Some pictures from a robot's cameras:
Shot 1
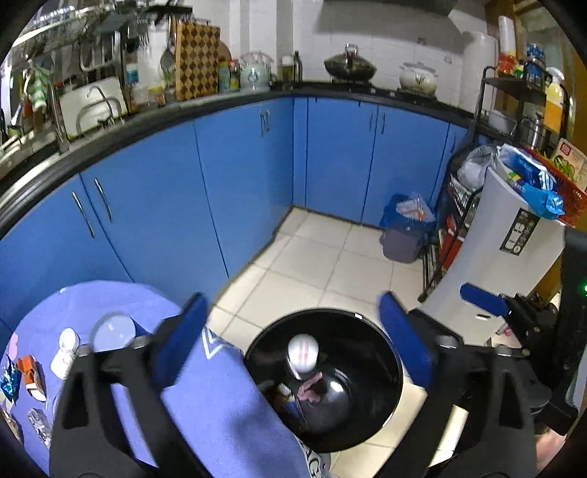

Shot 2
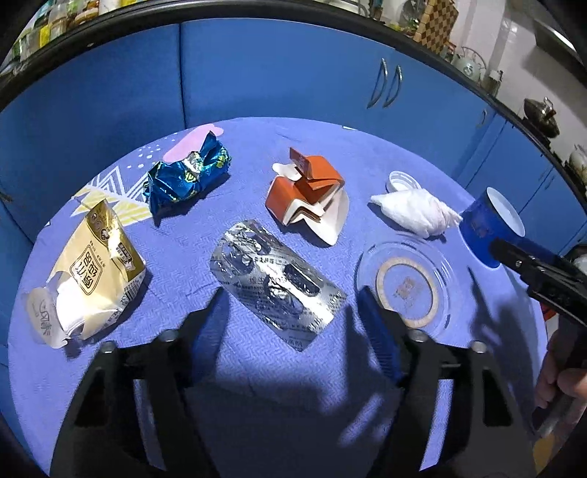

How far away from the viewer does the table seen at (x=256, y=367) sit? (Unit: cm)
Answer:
around 10.2 centimetres
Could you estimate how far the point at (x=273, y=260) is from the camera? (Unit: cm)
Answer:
around 11.8 centimetres
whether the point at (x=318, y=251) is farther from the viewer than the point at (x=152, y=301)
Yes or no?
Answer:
yes
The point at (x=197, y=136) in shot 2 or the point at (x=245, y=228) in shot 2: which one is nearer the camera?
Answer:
the point at (x=245, y=228) in shot 2
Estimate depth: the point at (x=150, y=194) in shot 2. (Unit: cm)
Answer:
around 12.8 centimetres
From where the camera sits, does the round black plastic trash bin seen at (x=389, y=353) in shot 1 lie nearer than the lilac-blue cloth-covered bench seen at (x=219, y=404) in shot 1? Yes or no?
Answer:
no
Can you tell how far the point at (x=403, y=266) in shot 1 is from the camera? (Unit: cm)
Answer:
around 111.9 centimetres
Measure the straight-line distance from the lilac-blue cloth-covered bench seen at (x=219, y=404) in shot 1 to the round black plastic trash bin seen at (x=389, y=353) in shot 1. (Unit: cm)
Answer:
around 23.7 centimetres
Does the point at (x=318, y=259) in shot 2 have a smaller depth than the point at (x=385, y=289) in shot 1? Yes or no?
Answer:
yes
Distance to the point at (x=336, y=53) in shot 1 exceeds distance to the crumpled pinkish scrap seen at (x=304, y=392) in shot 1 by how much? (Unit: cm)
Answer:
around 78.5 centimetres
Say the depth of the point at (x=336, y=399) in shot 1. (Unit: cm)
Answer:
around 39.4 centimetres
